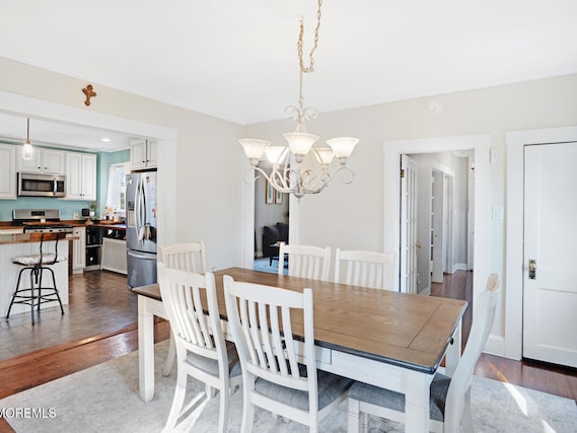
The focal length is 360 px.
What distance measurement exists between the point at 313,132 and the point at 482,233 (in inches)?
80.9

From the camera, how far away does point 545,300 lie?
305cm

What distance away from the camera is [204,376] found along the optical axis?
191cm

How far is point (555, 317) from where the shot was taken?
3.01 m

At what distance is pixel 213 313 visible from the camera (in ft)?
5.66

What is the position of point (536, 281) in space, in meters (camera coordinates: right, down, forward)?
(2.09, 0.55, 3.08)

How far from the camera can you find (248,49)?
8.54 feet

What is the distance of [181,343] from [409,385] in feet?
4.10

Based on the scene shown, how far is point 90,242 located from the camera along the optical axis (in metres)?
6.35

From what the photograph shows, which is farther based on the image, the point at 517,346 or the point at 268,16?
the point at 517,346

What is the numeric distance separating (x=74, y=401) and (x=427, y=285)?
15.0 feet

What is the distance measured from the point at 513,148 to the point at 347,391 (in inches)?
101

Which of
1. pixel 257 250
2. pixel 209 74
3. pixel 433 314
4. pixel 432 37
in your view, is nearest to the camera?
pixel 433 314

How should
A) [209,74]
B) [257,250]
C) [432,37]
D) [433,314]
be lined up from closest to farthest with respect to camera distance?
[433,314]
[432,37]
[209,74]
[257,250]

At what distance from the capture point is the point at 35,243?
408cm

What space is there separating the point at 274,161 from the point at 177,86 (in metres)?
1.73

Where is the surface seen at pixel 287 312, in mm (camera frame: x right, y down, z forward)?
(-5, 394, 1456)

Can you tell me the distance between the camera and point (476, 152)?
327cm

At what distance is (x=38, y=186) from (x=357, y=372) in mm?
6853

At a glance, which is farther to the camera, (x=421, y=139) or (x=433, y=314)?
(x=421, y=139)

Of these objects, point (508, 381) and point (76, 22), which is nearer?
point (76, 22)

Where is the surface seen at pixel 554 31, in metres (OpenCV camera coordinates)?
(1.70, -1.18, 2.34)

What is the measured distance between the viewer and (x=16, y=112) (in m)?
2.69
